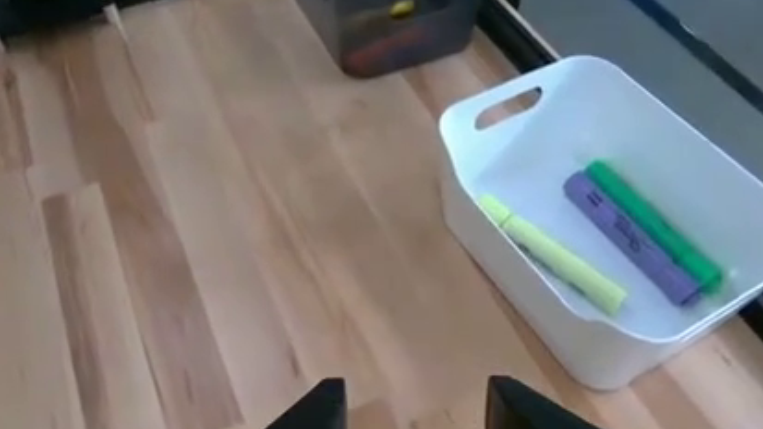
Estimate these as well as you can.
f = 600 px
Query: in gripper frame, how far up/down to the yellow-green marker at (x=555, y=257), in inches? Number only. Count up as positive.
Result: -2.3
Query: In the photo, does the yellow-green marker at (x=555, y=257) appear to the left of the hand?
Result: no
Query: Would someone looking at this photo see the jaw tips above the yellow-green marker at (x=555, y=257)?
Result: no
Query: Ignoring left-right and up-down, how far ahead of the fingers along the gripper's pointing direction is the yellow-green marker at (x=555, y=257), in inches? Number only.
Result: 11.2
